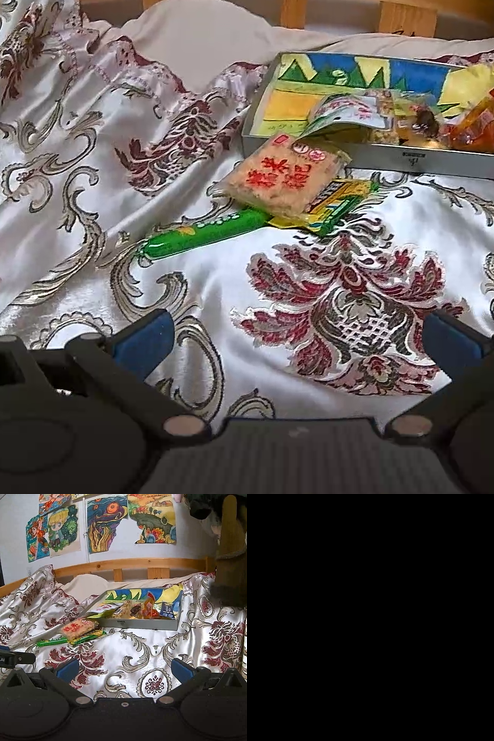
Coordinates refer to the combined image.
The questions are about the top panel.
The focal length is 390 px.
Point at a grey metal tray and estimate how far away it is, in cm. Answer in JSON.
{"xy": [453, 165], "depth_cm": 38.6}
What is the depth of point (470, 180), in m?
0.382
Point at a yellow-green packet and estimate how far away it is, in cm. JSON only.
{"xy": [329, 206], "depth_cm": 32.9}
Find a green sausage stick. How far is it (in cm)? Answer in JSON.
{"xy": [202, 234], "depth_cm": 29.8}
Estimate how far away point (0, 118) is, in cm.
34.0
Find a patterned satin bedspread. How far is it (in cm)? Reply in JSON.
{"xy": [33, 148], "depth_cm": 36.8}
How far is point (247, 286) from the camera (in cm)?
26.3
